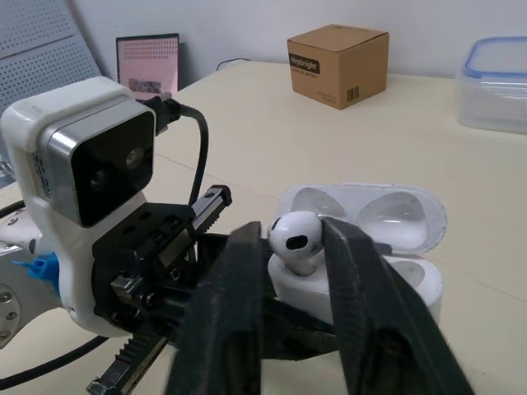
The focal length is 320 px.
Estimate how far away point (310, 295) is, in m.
0.099
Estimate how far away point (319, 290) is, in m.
0.096
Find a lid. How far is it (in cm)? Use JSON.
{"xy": [332, 33], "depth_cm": 57.8}
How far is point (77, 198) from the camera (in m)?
0.112
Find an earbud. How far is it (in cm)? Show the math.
Pixel: (295, 234)
Edge pixels: (270, 243), (321, 243)
Apparent span = 321 - 270 = 51 px
Real span ≈ 1.5 cm
Distance = focal length * real span / apparent span = 320 * 1.5 / 51 = 9.4 cm
